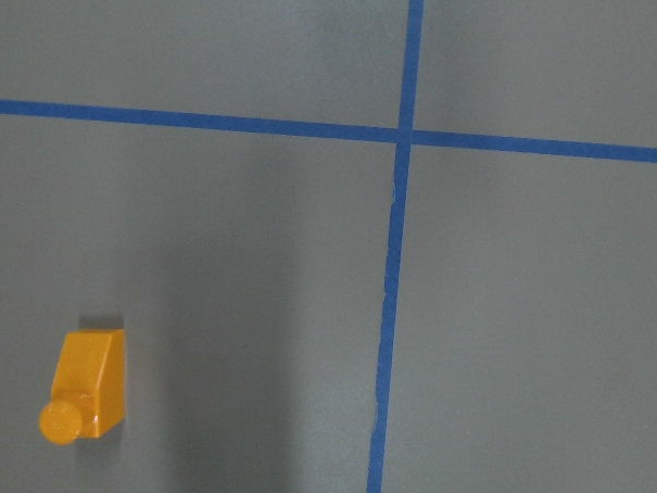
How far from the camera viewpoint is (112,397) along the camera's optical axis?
0.335 meters

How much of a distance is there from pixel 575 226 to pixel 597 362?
0.313ft

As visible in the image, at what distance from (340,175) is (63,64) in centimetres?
20.8

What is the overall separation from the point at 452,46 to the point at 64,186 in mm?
285

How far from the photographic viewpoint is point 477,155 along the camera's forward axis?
0.344m

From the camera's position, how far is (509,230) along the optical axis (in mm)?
345

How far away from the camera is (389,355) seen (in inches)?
13.72

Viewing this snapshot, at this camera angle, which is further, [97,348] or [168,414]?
[168,414]

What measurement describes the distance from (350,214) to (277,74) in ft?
0.357

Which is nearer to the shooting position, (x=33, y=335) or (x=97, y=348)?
(x=97, y=348)

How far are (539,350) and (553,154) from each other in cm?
13.5

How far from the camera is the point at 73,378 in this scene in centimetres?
32.0

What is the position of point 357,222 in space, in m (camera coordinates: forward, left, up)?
(0.347, -0.020, 0.017)

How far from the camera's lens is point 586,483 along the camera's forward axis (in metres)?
0.347

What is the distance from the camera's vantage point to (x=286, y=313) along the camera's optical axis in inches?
13.77

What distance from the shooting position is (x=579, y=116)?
1.121 ft

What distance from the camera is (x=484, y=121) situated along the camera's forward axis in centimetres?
34.4

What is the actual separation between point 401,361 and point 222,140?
0.197 meters

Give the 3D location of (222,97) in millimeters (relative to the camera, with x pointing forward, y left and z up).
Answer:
(348, 74, 103)

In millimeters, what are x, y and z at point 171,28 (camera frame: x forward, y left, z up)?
(348, 109, 151)
